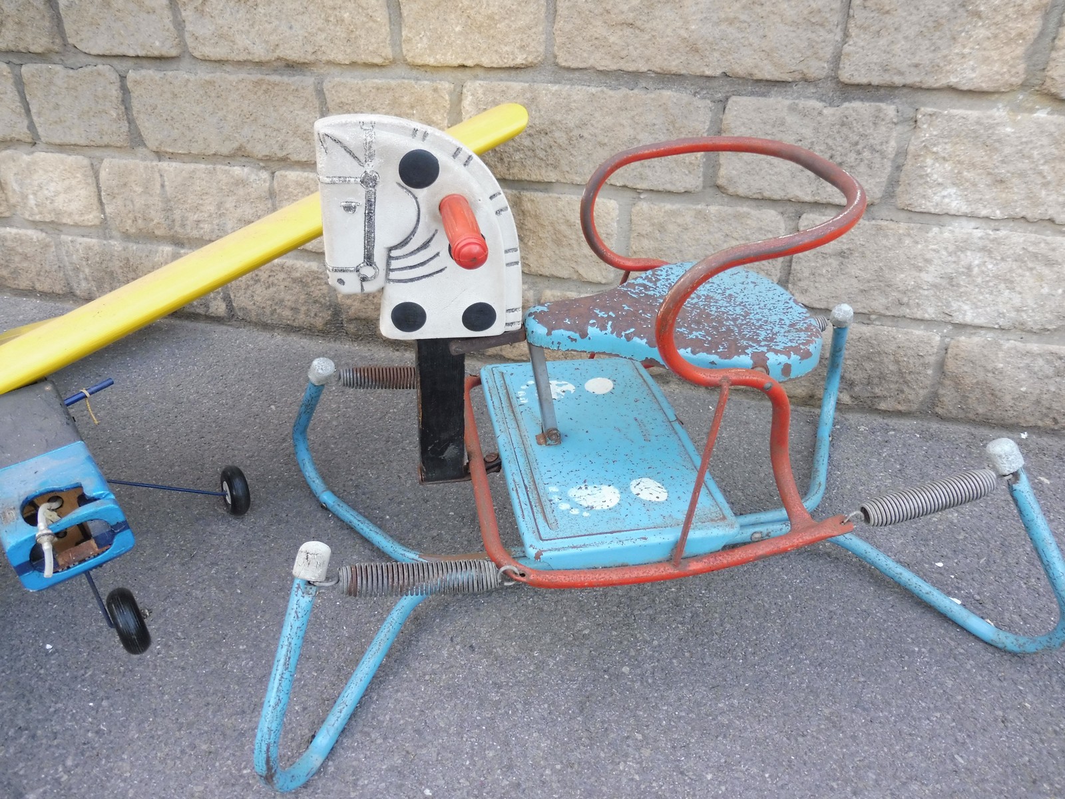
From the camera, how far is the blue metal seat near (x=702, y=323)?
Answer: 1073 millimeters
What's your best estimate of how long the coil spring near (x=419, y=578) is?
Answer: 152 millimeters
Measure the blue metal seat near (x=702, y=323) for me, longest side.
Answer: 315 millimeters
